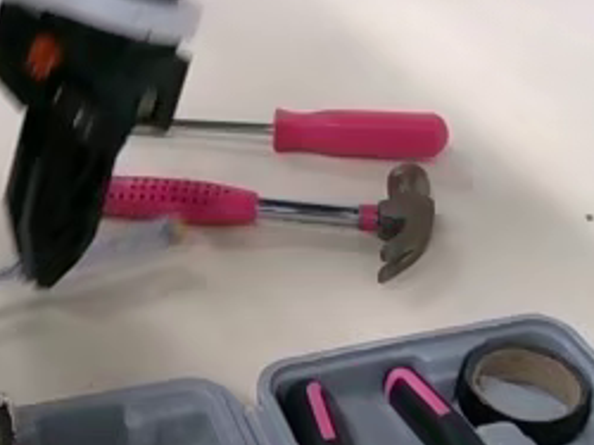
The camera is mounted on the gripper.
Operator: Should a planner that only sees the left half of the picture be able to grasp the tape roll?
Robot: No
Operator: If this image were projected onto a see-through screen, is the tape roll on the right or left for viewers on the projector's side?
Robot: Right
